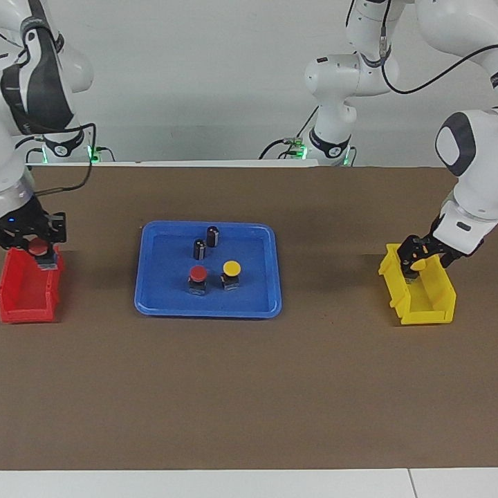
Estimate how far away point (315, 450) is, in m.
0.805
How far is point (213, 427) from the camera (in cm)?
83.3
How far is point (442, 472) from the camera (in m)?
0.787
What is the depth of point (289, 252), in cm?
107.5
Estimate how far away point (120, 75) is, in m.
1.681
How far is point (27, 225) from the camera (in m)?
0.704
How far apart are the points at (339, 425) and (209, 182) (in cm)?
70.0
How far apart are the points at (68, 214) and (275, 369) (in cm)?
66.3
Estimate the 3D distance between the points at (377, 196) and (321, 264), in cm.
30.1
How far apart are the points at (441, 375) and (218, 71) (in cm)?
132.5
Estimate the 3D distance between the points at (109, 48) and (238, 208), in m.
0.892
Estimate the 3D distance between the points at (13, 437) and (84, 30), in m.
1.360
